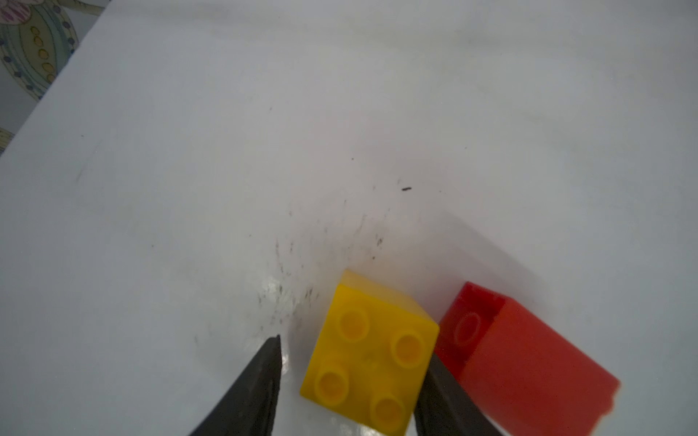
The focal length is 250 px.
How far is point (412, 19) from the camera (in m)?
0.118
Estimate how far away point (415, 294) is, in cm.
10.6
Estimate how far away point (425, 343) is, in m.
0.071
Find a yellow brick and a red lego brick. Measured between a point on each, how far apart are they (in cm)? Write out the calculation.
Yellow brick: pixel (374, 347), depth ≈ 7.1 cm
Red lego brick: pixel (539, 386), depth ≈ 7.3 cm
Difference in the image plane ≈ 5.1 cm
Depth difference = 7.3 - 7.1 = 0.2 cm
Distance = sqrt(difference in the image plane^2 + depth difference^2) = sqrt(5.1^2 + 0.2^2) = 5.1 cm
